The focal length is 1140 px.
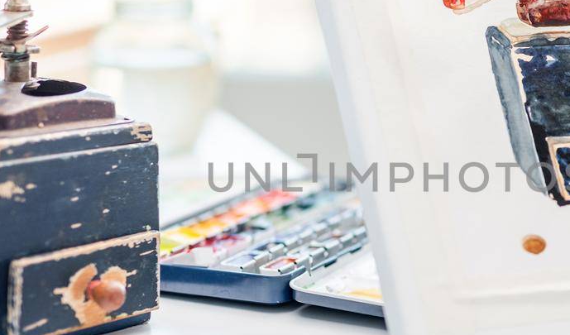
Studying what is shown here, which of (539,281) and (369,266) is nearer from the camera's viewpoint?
(539,281)

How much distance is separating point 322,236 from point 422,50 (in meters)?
0.24

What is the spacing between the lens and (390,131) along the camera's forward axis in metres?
0.70

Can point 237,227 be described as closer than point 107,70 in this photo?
Yes

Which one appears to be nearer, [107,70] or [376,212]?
[376,212]

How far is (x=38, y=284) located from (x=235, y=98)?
181cm

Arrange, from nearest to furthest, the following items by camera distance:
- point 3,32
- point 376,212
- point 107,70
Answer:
point 376,212 < point 3,32 < point 107,70

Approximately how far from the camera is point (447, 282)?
67cm

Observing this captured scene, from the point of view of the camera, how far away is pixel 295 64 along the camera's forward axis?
2.51 metres

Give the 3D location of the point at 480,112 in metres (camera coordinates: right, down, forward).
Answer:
(0.13, -0.04, 0.74)

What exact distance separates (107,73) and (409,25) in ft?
1.88

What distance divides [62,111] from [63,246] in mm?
85

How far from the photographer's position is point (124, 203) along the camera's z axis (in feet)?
2.49

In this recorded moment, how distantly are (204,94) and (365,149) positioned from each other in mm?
613

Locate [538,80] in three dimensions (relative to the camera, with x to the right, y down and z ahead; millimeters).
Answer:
(172, -59, 765)

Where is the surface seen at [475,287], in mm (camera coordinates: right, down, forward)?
(114, 72, 678)

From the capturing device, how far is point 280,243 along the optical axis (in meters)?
0.89

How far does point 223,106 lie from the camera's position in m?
2.52

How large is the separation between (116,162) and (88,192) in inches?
1.1

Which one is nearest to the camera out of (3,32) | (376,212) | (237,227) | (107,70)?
(376,212)

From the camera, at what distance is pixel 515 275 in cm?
69

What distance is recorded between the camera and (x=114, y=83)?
125 centimetres

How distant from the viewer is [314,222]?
97 cm
